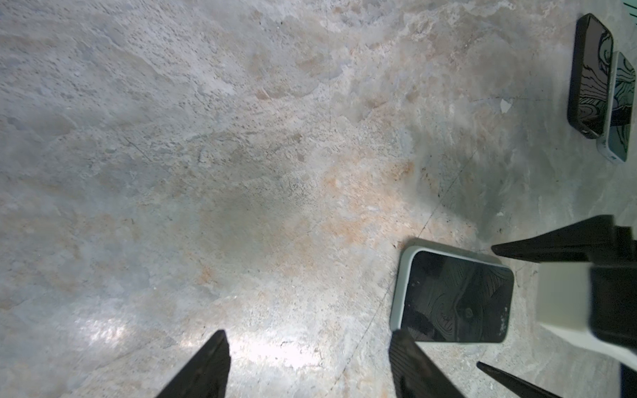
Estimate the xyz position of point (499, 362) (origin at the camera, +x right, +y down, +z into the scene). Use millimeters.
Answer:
(196, 165, 264)

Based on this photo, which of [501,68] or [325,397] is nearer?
[325,397]

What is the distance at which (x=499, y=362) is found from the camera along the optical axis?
264mm

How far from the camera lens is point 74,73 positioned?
0.118 metres

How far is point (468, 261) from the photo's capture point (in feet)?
0.744

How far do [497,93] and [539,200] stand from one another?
13.4 centimetres

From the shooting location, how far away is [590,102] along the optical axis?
1.123ft

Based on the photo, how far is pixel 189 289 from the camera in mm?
137

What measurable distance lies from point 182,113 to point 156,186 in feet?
0.140

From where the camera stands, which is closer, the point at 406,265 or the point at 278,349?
the point at 278,349

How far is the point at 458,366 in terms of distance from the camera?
0.780ft

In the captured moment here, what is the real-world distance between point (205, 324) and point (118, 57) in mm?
149

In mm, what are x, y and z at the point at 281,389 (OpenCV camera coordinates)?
(-25, 121, 158)

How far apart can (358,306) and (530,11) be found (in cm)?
38.2

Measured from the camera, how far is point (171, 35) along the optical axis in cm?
13.7

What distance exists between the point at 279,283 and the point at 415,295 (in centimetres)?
11.5

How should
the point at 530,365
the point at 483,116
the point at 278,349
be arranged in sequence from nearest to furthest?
1. the point at 278,349
2. the point at 483,116
3. the point at 530,365

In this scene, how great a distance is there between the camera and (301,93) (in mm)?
172

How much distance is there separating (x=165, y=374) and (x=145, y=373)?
1.0cm

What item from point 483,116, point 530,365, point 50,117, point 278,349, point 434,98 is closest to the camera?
point 50,117

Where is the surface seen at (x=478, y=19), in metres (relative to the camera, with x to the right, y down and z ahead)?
(0.165, -0.174, 0.260)

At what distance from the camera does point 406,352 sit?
0.079 meters

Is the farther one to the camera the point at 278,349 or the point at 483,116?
the point at 483,116
